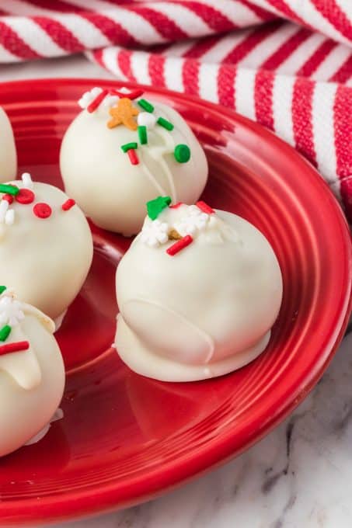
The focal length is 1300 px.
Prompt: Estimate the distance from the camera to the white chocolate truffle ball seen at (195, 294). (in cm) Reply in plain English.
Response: The white chocolate truffle ball seen at (195, 294) sits about 28.0 cm away.

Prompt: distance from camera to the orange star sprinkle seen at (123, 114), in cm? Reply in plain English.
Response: I'd say 31.9 cm.

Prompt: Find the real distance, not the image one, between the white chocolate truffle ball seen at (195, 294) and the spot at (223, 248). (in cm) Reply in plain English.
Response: The distance is about 1.2 cm.

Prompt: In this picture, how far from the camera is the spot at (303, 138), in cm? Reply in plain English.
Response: 33.6 cm, roughly.

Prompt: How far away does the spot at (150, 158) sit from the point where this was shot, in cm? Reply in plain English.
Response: Its depth is about 31.5 cm.

